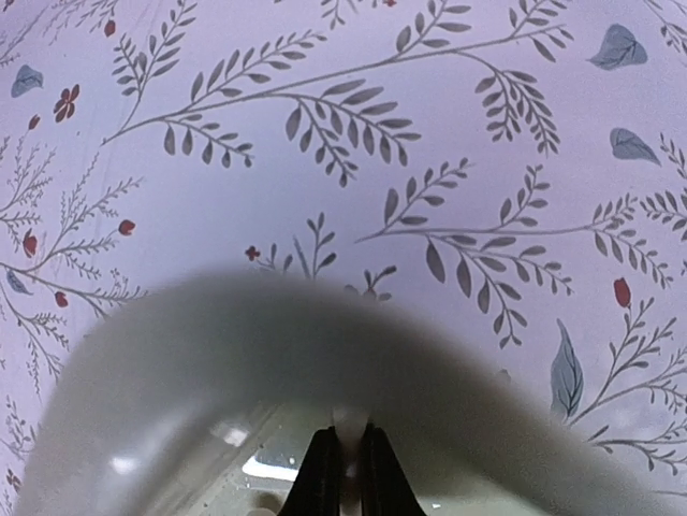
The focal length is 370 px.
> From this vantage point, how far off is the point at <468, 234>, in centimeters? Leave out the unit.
9.7
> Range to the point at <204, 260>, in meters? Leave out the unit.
0.105
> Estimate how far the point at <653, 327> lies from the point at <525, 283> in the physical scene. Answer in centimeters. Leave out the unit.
5.4
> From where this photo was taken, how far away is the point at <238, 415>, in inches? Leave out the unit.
4.1
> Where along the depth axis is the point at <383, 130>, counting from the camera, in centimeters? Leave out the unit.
10.0
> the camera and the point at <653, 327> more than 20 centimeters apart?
no
